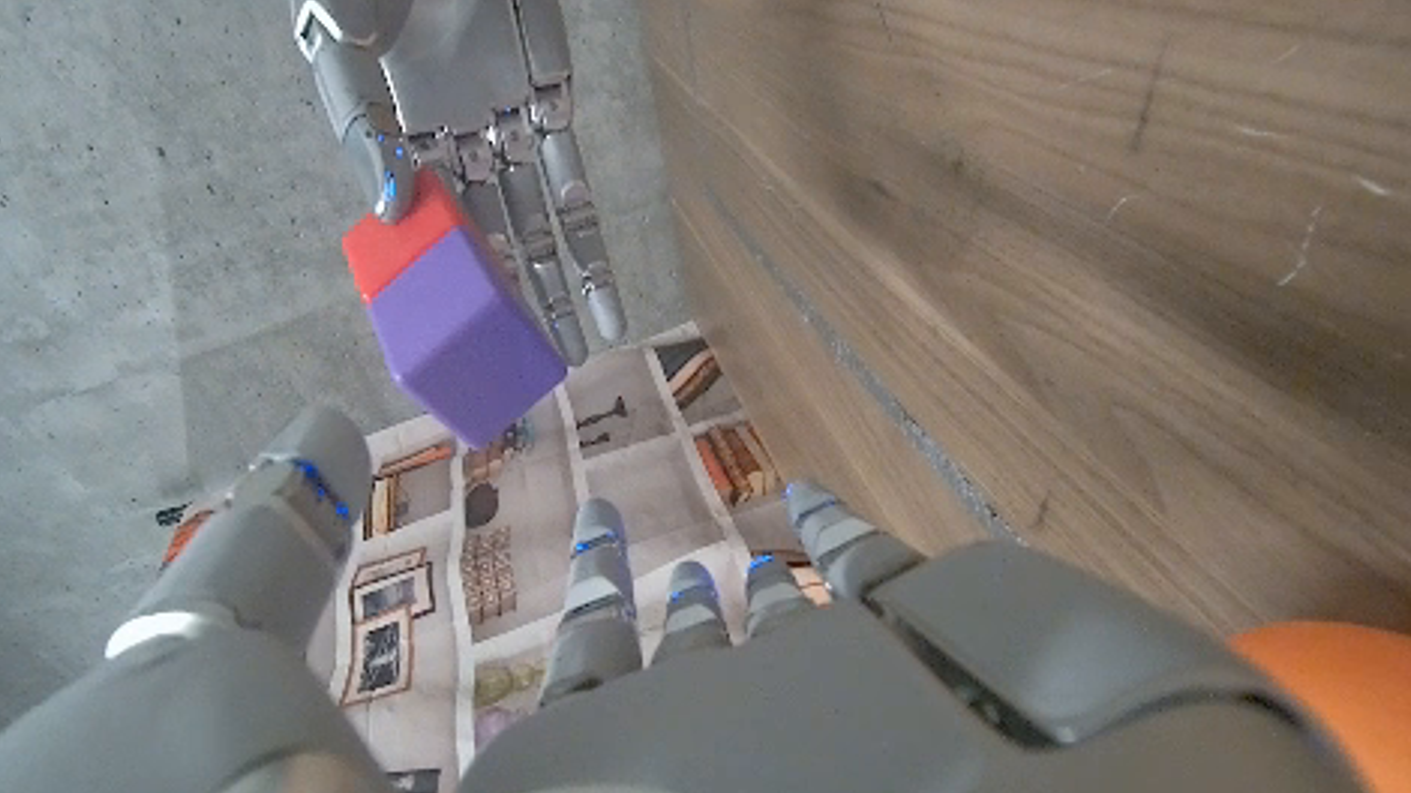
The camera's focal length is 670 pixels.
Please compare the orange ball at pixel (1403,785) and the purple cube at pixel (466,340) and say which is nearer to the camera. It looks like the orange ball is nearer.
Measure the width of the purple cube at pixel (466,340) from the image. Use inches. About 2.2 inches across.
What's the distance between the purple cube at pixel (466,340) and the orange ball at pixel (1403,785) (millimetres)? Straight line: 227 millimetres.
